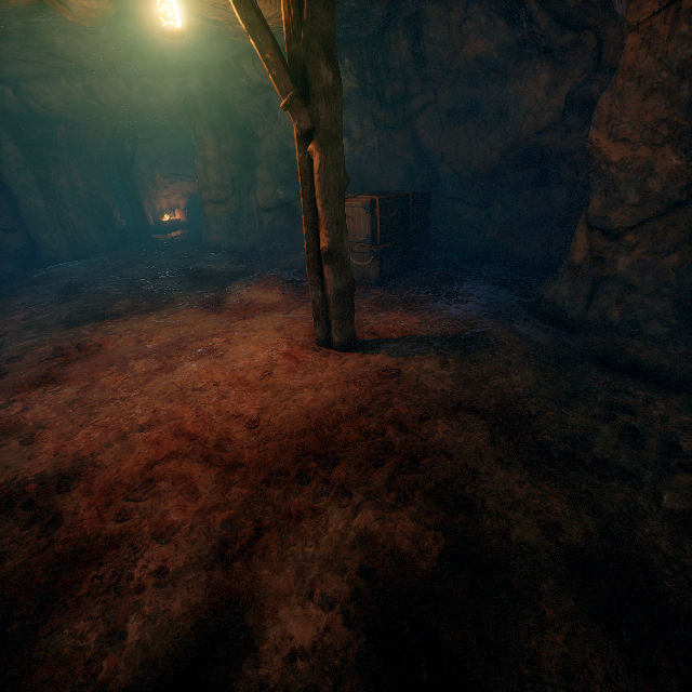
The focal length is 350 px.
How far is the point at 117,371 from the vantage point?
450 centimetres

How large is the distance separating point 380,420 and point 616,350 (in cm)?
317

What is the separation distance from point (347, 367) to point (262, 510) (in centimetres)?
210

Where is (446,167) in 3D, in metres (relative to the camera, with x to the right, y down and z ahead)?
(2.74, -4.91, 9.49)

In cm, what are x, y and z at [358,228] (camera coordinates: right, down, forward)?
(26, -243, 717)

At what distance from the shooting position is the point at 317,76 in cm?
339

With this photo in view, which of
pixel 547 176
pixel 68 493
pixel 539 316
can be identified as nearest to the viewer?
pixel 68 493

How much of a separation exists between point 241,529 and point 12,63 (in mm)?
13047

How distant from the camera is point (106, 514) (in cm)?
258

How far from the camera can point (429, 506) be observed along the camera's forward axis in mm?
2385

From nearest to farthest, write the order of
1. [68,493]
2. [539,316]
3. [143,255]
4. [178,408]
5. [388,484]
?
[388,484]
[68,493]
[178,408]
[539,316]
[143,255]

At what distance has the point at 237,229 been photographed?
12.1m

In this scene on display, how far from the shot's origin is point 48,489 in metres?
2.84

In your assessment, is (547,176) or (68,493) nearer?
(68,493)

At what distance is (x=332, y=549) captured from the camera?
2.16 meters

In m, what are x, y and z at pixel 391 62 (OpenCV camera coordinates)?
(1.13, -6.95, 8.48)

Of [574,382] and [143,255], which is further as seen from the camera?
[143,255]

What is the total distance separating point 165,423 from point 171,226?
19.8 m

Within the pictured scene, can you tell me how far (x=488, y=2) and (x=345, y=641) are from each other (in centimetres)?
939

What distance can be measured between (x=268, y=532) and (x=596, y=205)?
5747mm

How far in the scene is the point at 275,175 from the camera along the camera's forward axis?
448 inches

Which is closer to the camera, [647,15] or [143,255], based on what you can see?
[647,15]

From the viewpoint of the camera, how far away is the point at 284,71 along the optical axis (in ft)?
11.1
